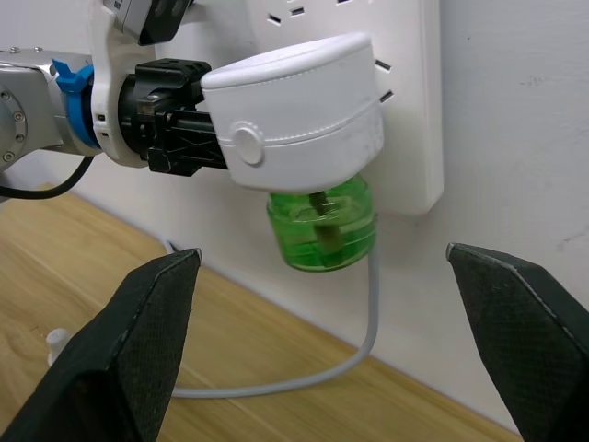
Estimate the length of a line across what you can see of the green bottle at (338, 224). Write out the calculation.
True size ≈ 4.5 cm
Opposite edges: (276, 238), (374, 216)
Size in pixels = sqrt((374 - 276)^2 + (238 - 216)^2) = 100 px
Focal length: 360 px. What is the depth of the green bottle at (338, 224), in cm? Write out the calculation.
Distance from the camera = focal length * true size / size in pixels = 360 * 4.5 / 100 = 16.2 cm
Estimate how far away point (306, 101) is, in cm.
10.8
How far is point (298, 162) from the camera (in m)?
0.12
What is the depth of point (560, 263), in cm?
21.3
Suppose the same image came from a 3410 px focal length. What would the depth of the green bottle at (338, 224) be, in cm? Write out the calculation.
Distance from the camera = focal length * true size / size in pixels = 3410 * 4.5 / 100 = 153.4 cm
